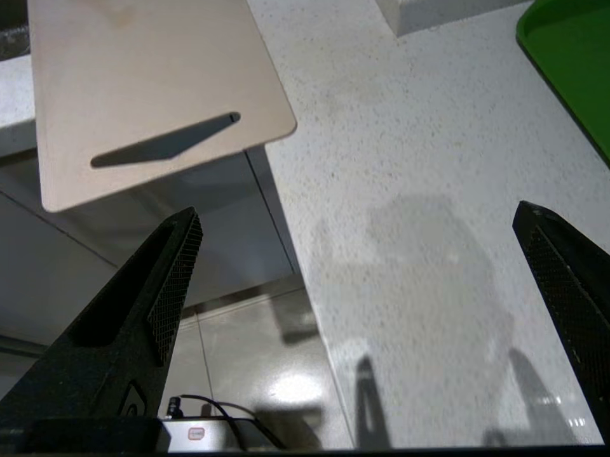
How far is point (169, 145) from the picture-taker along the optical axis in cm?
40.8

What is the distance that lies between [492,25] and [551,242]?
430mm

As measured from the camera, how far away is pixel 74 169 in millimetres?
403

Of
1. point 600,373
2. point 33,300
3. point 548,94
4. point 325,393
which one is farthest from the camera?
point 325,393

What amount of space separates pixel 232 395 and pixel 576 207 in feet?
3.18

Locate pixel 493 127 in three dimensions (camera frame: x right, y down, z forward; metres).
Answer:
(0.178, -0.096, 0.380)

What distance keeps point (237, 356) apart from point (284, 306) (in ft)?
0.60

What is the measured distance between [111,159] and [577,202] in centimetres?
43.1

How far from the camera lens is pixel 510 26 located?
0.43 m

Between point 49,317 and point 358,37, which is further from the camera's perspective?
point 49,317

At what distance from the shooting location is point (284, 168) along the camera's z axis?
38.1 centimetres

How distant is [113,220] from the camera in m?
0.63

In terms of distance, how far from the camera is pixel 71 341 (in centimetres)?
7.5

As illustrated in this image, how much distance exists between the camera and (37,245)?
25.28 inches

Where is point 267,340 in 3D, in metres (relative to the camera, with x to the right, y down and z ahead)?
(-0.104, 0.308, 1.129)

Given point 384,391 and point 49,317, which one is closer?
point 384,391

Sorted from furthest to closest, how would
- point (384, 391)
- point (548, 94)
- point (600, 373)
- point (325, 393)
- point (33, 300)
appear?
point (325, 393), point (33, 300), point (548, 94), point (384, 391), point (600, 373)

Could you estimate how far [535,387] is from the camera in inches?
11.19

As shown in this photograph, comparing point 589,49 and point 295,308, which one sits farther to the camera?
point 295,308

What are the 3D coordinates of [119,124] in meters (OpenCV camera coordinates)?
(-0.188, -0.105, 0.421)

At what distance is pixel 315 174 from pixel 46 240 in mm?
488

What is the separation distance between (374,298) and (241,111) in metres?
0.23

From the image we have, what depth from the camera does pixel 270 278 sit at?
1.05m
